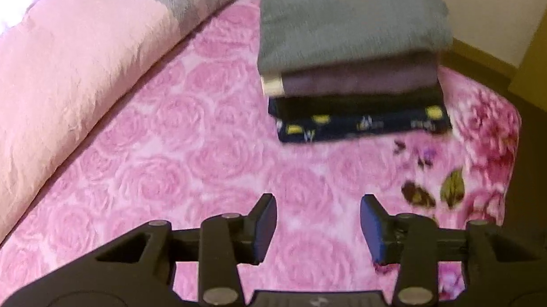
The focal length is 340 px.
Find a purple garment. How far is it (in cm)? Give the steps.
Position in the image: (400, 74)
Edge pixels: (283, 91), (437, 68)
Apparent size = √((437 − 283)² + (91 − 68)²) = 156 px
Physical size ≈ 26.1 cm
Depth = focal length × physical size / apparent size = 340 × 26.1 / 156 = 56.9 cm
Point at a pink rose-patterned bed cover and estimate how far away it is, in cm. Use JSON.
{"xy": [190, 147], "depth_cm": 59.4}
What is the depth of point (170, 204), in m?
0.522
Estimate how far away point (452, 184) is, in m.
0.535
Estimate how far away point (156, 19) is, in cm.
71.4
